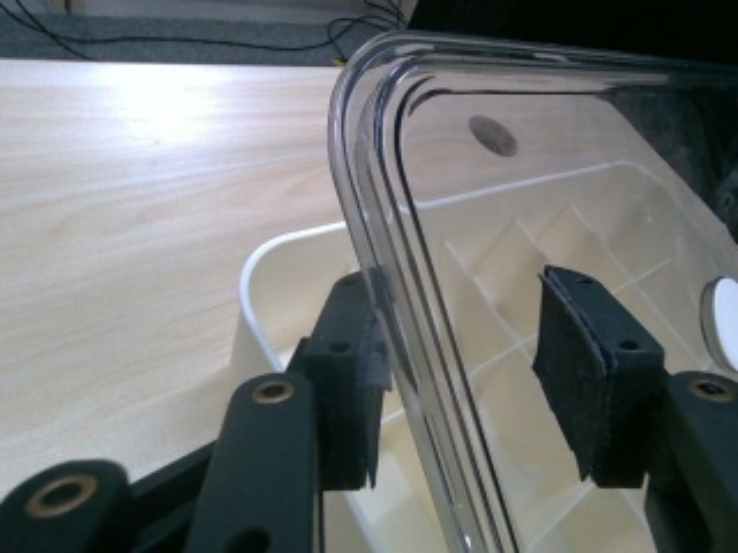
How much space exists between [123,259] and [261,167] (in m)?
0.10

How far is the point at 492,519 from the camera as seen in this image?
0.08 metres

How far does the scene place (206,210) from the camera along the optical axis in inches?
10.41

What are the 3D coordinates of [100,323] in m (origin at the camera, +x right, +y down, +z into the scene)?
(-0.109, 0.019, 0.214)

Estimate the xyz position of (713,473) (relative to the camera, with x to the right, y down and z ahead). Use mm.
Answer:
(38, 22, 51)

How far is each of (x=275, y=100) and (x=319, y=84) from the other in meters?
0.04

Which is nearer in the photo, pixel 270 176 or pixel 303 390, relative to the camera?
pixel 303 390

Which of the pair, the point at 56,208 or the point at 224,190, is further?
the point at 224,190

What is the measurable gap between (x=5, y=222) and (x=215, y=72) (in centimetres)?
15.9

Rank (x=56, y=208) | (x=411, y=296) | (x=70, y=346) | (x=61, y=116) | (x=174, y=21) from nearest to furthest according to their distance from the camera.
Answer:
(x=411, y=296) < (x=70, y=346) < (x=56, y=208) < (x=61, y=116) < (x=174, y=21)

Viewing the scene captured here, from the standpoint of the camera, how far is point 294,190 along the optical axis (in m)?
0.30

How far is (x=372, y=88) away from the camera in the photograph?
8.8cm

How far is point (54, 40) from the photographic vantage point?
1170 millimetres

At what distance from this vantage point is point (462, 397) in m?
0.08

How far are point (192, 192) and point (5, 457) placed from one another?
0.14 m

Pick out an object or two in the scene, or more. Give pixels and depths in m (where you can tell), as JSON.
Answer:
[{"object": "lid", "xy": [619, 148]}, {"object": "box", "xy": [273, 266], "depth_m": 0.175}]

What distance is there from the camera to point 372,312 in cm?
8.7

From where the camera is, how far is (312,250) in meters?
0.18
